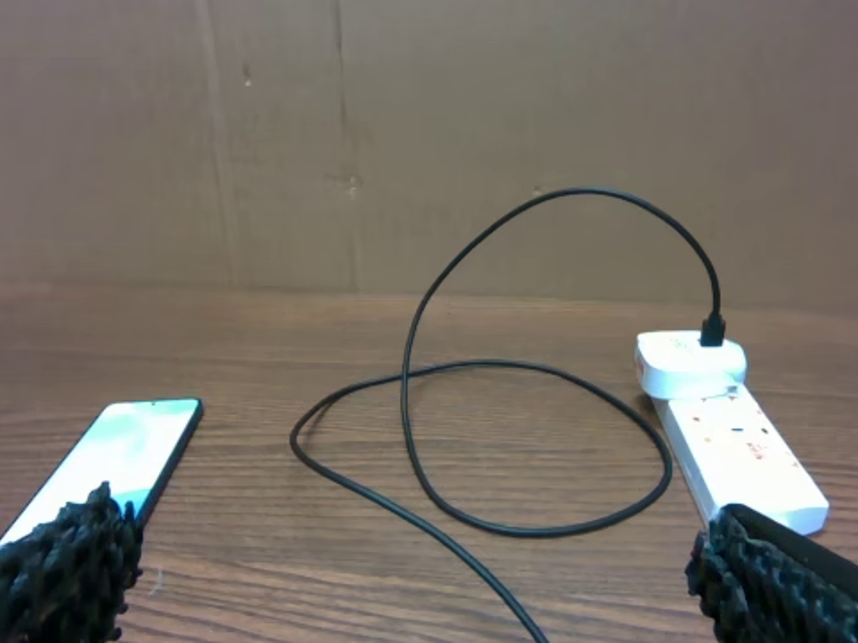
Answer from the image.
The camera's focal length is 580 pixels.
1. Compute the distance along the gripper's forward axis from the finger tips to the phone.
Approximately 9.8 inches.
2. Compute the distance along the gripper's forward axis from the finger tips to the power strip at (735, 458).
Approximately 8.1 inches.
3. If you want to line up with the phone, is it a left or a right move?
Left.
4. left or right to line up w/ the power strip at (735, 458)?
Right.
